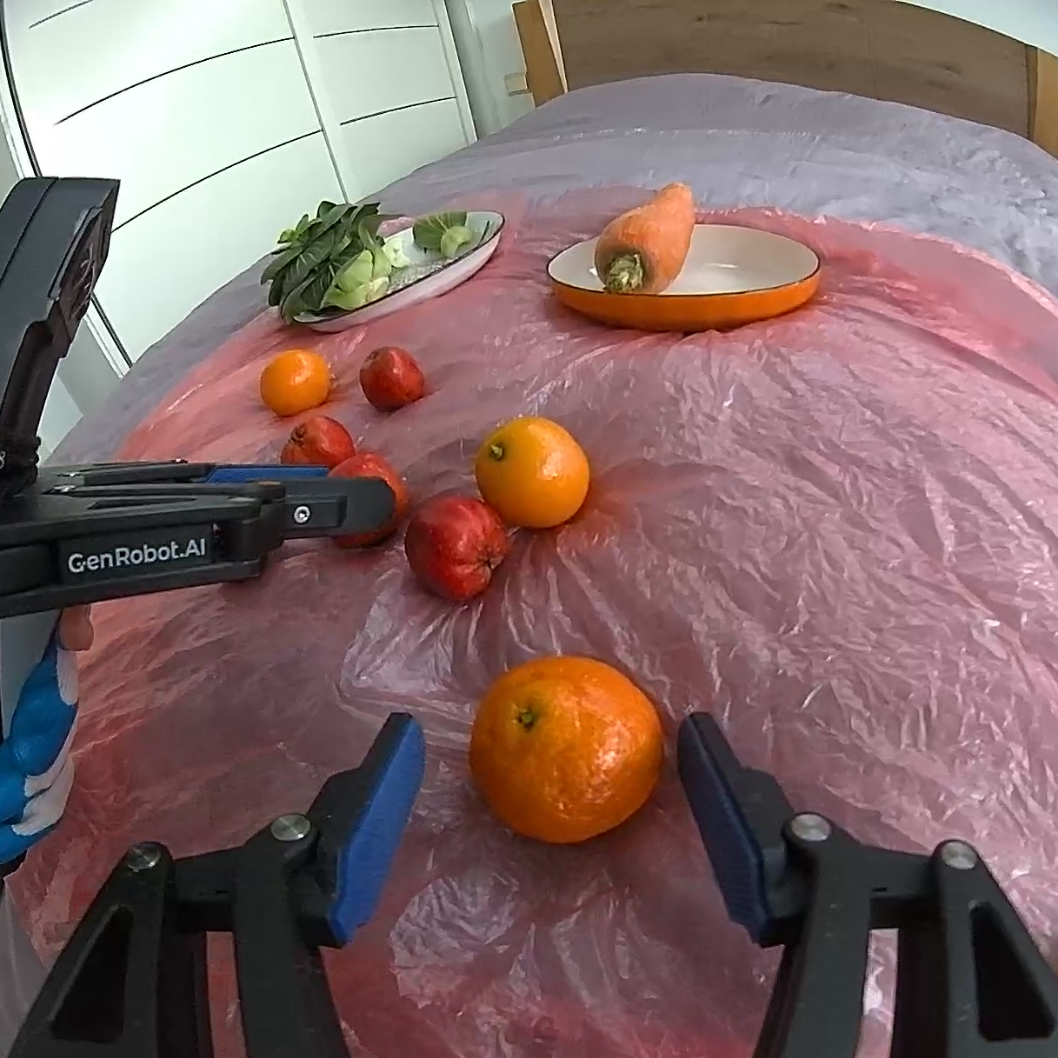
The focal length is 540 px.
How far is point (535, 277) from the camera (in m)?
0.33
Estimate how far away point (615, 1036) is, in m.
0.08
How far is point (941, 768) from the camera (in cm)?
9.4
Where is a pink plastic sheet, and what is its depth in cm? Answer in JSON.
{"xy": [853, 528], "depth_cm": 13.8}
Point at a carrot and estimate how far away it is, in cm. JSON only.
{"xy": [641, 253], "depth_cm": 24.2}
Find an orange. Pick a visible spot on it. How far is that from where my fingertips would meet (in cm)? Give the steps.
Where the fingertips would meet: at (554, 730), depth ≈ 12.9 cm
Orange: at (568, 739), depth ≈ 10.5 cm
Ahead = object depth - fingertip depth = 10.5 - 12.9 = -2.4 cm
Right of the fingertips ≈ 0.3 cm
Down from the fingertips ≈ -0.5 cm
Total distance = √(ahead² + right² + down²) = √((-2.4)² + 0.3² + (-0.5)²) = 2.5 cm
